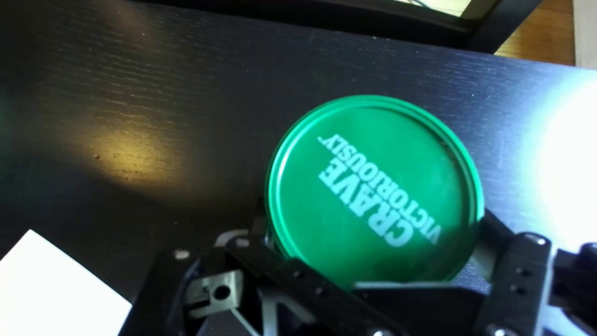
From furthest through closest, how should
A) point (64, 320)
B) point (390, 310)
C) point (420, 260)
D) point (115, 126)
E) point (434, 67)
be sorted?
point (434, 67) > point (115, 126) > point (64, 320) > point (420, 260) > point (390, 310)

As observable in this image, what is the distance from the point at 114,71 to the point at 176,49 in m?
0.051

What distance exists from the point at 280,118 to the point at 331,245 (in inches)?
6.39

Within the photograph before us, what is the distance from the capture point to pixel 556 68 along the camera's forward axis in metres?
0.317

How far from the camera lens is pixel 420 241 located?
0.141 m

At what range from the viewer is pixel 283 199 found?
145 millimetres

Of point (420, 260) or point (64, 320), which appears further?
point (64, 320)

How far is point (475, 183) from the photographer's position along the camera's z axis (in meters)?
0.144

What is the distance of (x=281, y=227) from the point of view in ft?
0.461

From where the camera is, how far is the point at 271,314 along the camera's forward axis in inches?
3.87

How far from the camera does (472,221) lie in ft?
0.454

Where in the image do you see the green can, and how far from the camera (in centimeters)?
[378, 182], 14.7 centimeters

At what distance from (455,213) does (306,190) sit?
63mm

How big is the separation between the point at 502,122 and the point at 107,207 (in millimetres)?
333

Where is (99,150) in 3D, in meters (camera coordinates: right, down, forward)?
(-0.155, -0.015, 0.263)

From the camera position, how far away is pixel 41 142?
260 millimetres

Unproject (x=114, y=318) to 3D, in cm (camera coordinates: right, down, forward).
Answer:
(-13.0, 10.4, 23.8)

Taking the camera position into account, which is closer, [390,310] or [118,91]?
[390,310]
